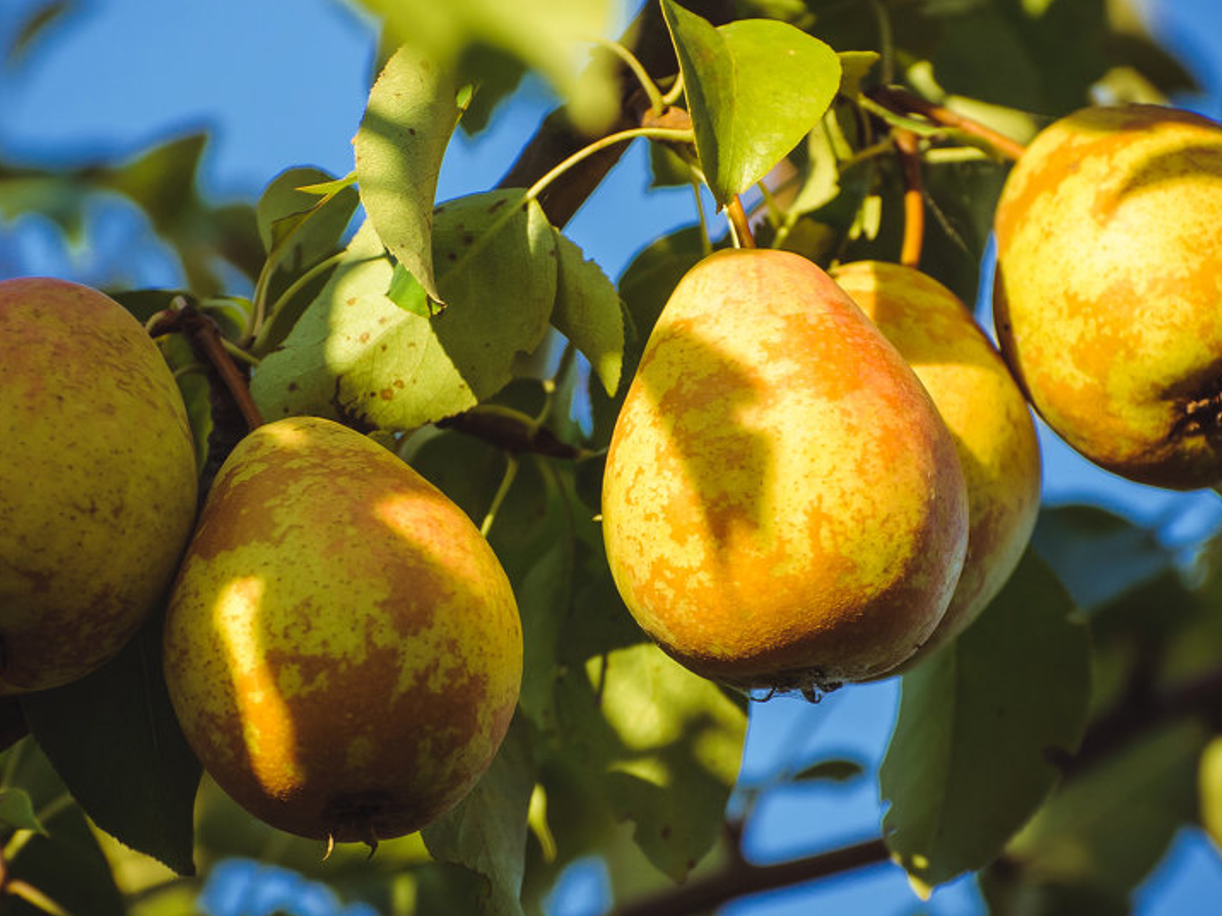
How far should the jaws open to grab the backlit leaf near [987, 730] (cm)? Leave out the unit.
3.7
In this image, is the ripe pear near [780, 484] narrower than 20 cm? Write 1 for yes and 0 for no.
1
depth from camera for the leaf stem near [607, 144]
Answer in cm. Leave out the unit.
36.4
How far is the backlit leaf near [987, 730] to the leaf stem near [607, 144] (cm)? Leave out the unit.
15.7
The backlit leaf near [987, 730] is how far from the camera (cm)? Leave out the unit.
42.0
